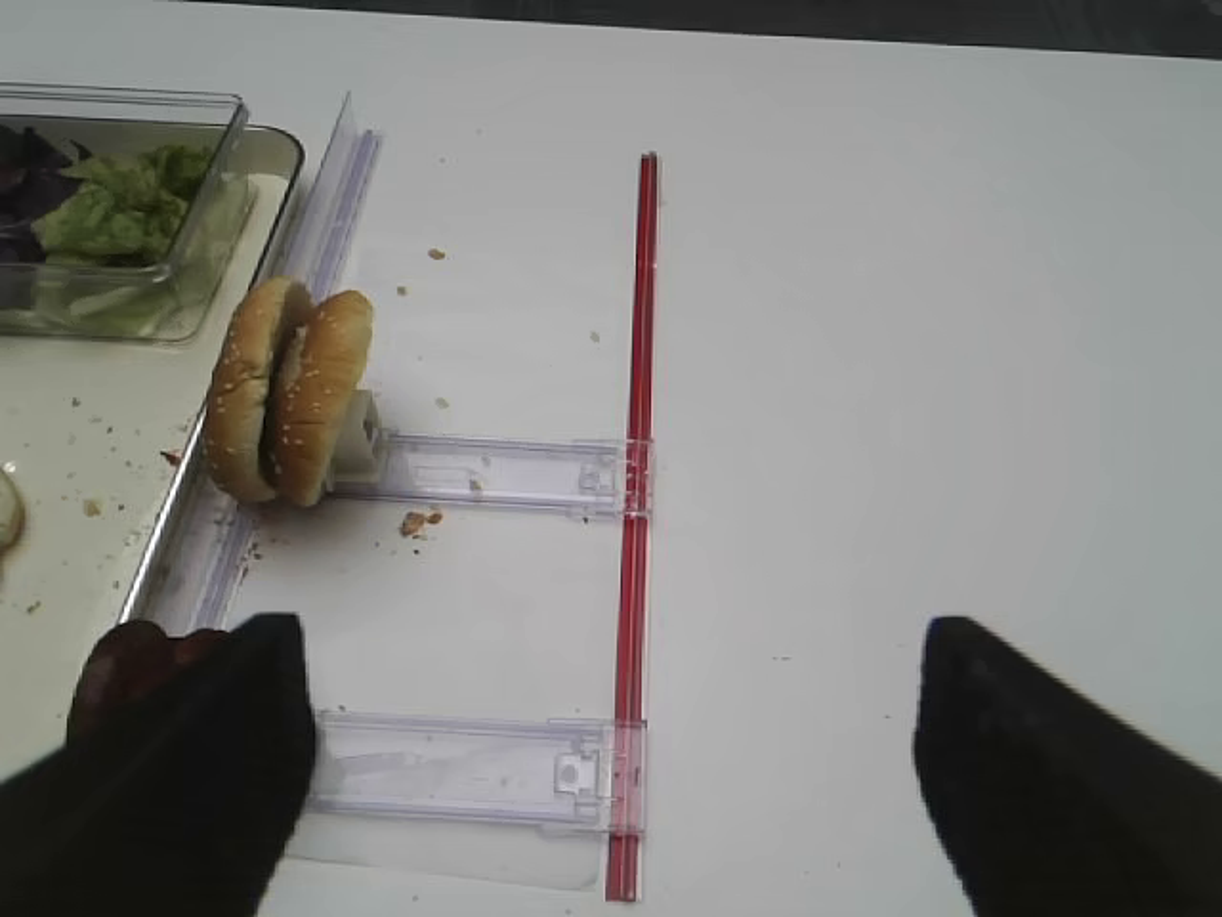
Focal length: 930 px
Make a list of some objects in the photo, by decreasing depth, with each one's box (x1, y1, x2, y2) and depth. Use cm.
green lettuce: [32, 145, 210, 266]; 46.5 cm
clear plastic container: [0, 82, 254, 342]; 46.3 cm
metal tray: [0, 126, 304, 678]; 41.4 cm
sesame seed bun: [0, 470, 25, 554]; 37.9 cm
sesame seed bun: [269, 290, 372, 506]; 34.1 cm
sesame seed bun: [202, 277, 313, 502]; 33.8 cm

